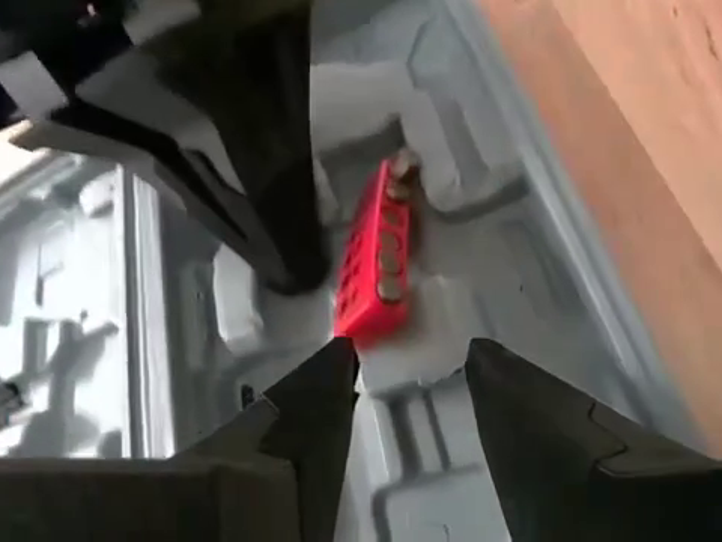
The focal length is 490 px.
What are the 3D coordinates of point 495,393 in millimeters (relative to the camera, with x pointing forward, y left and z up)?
(89, -25, -23)

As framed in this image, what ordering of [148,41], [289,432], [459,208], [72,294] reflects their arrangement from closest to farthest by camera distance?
[289,432]
[148,41]
[459,208]
[72,294]

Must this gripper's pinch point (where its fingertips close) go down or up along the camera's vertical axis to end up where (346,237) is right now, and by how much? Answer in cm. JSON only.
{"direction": "up", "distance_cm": 3.0}

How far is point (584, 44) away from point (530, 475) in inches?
4.77

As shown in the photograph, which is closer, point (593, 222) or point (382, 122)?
point (593, 222)

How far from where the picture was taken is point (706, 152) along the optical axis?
0.373 ft

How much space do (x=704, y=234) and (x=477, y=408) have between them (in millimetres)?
66

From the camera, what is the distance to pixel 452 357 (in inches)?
4.53

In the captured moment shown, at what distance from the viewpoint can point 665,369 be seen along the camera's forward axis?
0.337 feet

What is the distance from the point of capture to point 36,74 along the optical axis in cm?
10.8

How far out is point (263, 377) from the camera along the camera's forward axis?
0.145 m

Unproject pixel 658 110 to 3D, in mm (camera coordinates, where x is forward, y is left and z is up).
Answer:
(122, -76, 41)

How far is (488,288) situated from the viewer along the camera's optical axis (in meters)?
0.122

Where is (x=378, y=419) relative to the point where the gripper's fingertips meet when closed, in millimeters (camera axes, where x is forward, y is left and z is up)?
(13, 9, -17)

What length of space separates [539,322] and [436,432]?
36 mm

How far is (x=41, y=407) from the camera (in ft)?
0.637

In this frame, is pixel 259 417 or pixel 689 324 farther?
pixel 689 324

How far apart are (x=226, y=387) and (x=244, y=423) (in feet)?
0.278

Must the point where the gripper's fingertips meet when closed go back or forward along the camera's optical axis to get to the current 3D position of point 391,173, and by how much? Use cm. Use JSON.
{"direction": "forward", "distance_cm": 2.9}

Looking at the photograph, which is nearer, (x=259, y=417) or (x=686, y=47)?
(x=259, y=417)

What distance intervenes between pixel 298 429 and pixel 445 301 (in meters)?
0.064

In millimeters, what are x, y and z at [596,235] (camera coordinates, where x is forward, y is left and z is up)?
(114, -56, 8)

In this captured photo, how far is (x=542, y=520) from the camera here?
71mm

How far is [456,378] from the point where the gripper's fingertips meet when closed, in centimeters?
1.5

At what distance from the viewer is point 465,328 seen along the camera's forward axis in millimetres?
116

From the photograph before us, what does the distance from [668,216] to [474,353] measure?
0.059m

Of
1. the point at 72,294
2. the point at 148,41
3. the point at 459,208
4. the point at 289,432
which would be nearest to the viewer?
the point at 289,432
